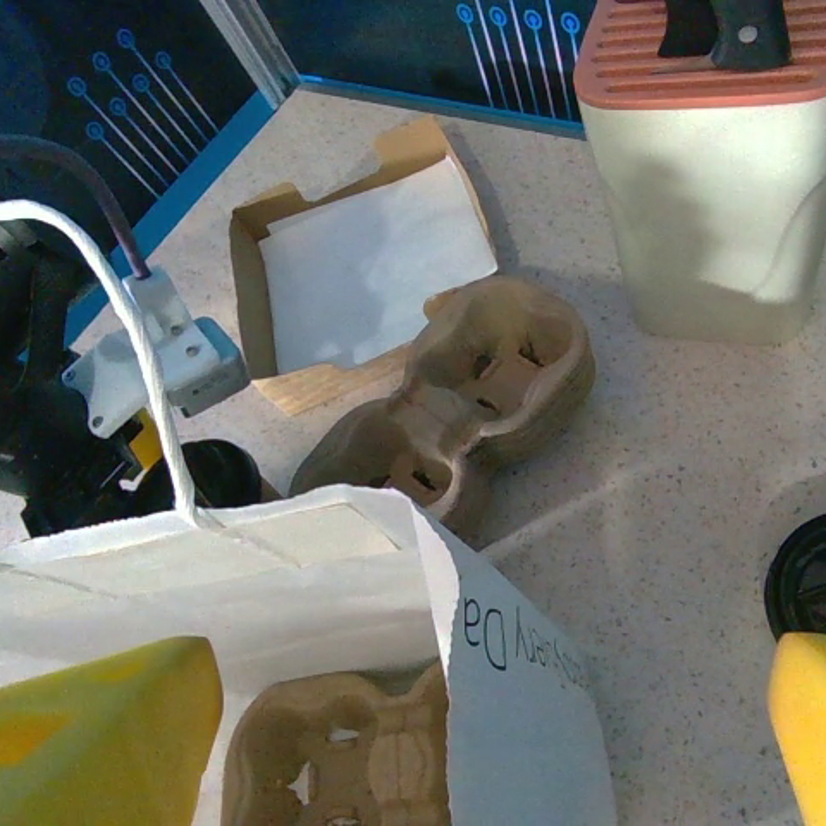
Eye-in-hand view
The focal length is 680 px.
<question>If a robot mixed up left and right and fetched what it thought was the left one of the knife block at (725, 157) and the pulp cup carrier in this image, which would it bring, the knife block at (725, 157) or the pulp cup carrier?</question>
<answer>the knife block</answer>
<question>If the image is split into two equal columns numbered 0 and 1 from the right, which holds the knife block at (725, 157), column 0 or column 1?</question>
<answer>column 0</answer>
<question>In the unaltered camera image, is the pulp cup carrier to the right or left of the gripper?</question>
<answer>left</answer>
